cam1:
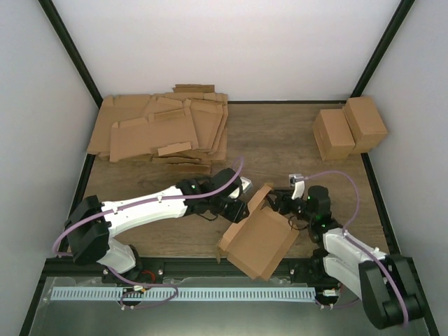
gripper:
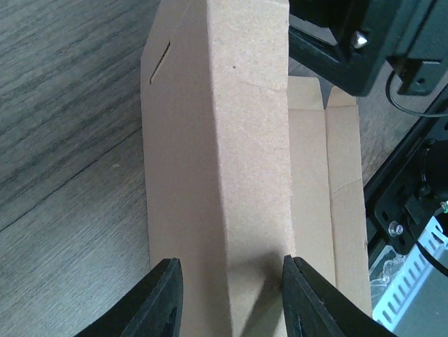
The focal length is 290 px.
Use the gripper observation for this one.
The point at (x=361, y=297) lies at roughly 266mm from the camera.
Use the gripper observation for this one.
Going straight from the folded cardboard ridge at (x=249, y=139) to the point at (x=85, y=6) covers 181mm.
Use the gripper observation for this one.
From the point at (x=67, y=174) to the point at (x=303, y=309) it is 172mm.
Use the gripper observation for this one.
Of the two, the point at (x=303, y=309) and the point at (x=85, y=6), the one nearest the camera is the point at (x=303, y=309).
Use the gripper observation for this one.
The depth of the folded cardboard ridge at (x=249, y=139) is 86mm.
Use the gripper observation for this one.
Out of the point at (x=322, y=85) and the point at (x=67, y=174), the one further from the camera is the point at (x=322, y=85).
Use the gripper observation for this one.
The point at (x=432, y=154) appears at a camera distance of 288mm.
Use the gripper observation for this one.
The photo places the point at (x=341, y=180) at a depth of 267mm.
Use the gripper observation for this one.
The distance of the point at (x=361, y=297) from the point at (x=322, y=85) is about 205mm.
